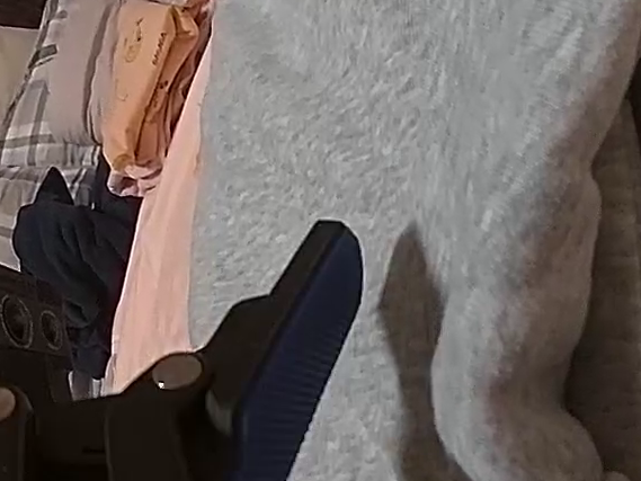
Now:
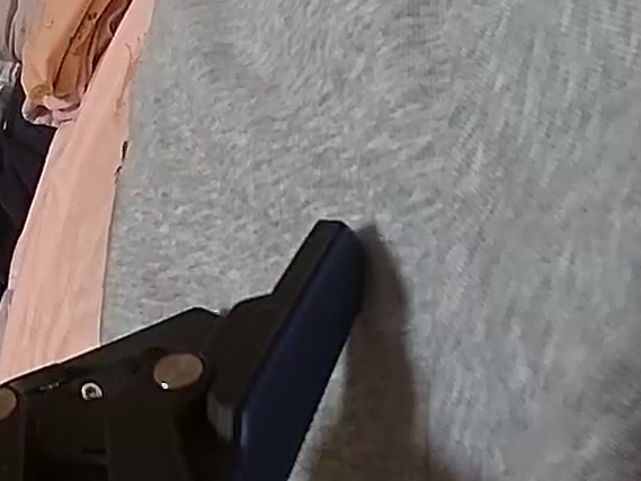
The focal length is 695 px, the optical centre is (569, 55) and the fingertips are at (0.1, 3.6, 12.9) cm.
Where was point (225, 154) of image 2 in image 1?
[273, 137]
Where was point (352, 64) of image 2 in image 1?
[359, 36]
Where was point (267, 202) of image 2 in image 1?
[305, 165]
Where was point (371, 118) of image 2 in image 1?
[373, 72]
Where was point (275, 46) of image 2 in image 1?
[309, 44]
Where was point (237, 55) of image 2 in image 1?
[280, 60]
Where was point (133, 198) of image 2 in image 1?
[208, 204]
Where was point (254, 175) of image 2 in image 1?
[294, 145]
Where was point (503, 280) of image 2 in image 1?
[462, 155]
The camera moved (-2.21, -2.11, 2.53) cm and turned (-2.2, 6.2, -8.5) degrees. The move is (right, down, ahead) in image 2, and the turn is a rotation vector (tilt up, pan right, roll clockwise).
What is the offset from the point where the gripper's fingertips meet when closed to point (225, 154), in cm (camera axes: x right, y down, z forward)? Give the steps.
Match in image 1: (273, 137)
Lens distortion: too large to triangulate
Depth ≈ 15.4 cm
Right of the camera ≈ -8.4 cm
Down from the camera ≈ 2.4 cm
From the fingertips = (right, down, depth) - fingertips = (-8.4, 2.4, 15.4) - (0.1, 3.6, 12.9) = (-8.5, -1.2, 2.5) cm
Between the fingers? no
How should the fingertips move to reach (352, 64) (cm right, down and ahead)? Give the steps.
Match in image 1: (359, 36)
Lens distortion: small
Without the rotation = (359, 36) rotated by (2.2, -6.2, 8.5) degrees = (281, -30)
Parallax in y = -30 - 64 = -94 px
Pixels from centre = -30 - 55 = -85 px
Depth = (focal length × move down - pixels from centre × move ahead) / parallax = (695 × (-2.11) - (-85) × 2.53) / (-94) = (-1466.45 - (-215.05)) / (-94) = -1251.4 / (-94) = 13.3 cm
Right of the camera = (x - centre x) × depth / focal length = (352 - 569) × 13.3 / 695 = -4.2 cm
Down from the camera = (y - centre y) × depth / focal length = (64 - 55) × 13.3 / 695 = 0.2 cm
From the fingertips = (right, down, depth) - fingertips = (-4.2, 0.2, 13.3) - (0.1, 3.6, 12.9) = (-4.3, -3.4, 0.4) cm
Between the fingers? no
